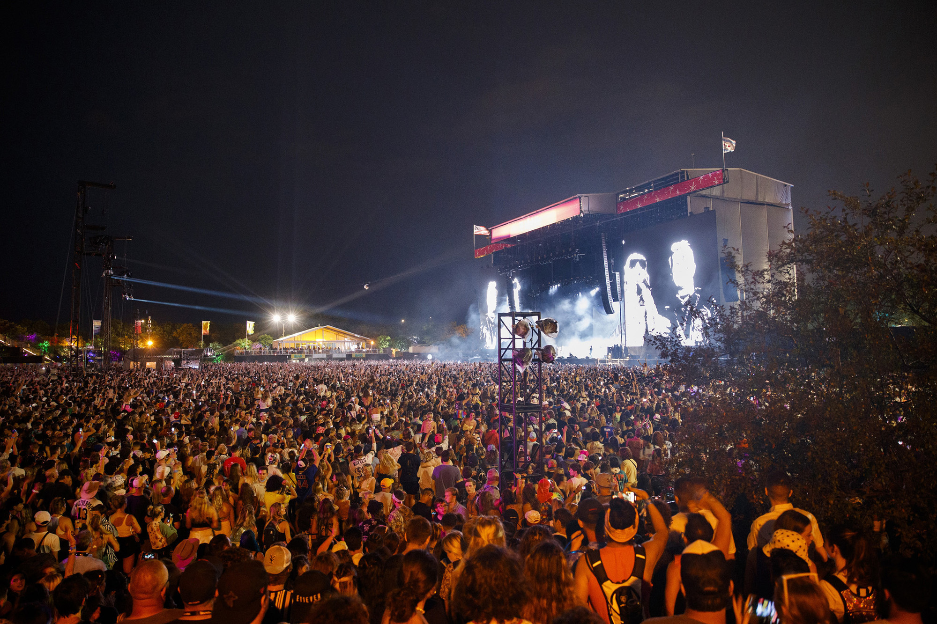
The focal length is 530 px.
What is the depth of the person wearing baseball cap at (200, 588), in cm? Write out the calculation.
Opposite edges: (199, 560), (196, 623)
Actual size ~ 33.8 cm
Size in pixels = sqrt((199 - 196)**2 + (623 - 560)**2) = 63 px
Distance = focal length * actual size / size in pixels = 530 * 33.8 / 63 = 284.3 cm
